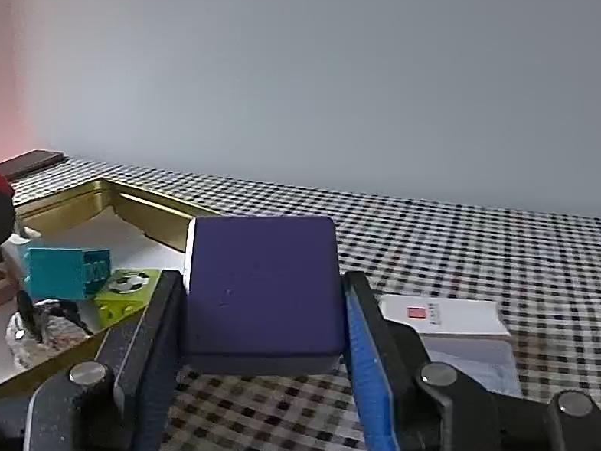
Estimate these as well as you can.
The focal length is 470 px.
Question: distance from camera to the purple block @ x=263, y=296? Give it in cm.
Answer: 10.8 centimetres.

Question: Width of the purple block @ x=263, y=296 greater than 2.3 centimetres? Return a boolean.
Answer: True

